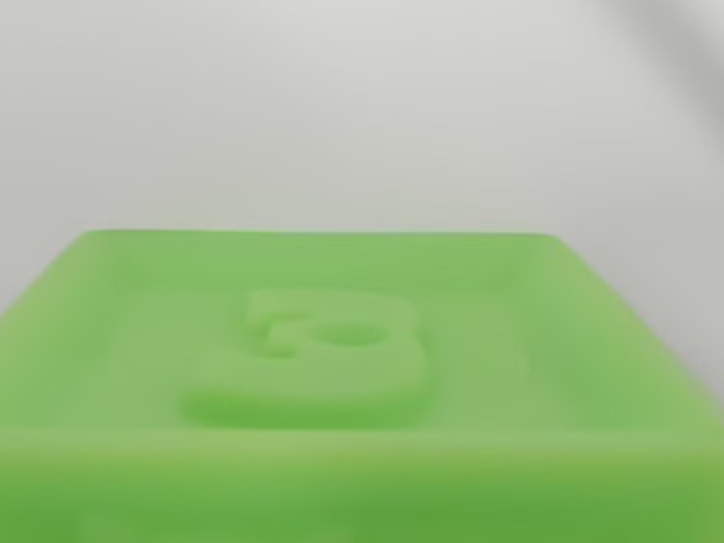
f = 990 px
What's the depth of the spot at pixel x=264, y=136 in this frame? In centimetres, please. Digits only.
11.0
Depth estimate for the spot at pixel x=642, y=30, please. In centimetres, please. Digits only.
10.8
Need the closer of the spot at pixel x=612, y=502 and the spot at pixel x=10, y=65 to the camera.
spot at pixel x=612, y=502
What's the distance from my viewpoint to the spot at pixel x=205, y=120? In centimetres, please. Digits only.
10.9
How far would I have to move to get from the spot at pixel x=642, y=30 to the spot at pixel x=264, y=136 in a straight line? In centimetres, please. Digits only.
4.2
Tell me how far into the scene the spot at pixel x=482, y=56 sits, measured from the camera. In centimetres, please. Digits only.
10.8
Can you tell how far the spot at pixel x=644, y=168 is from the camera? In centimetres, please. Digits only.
11.2
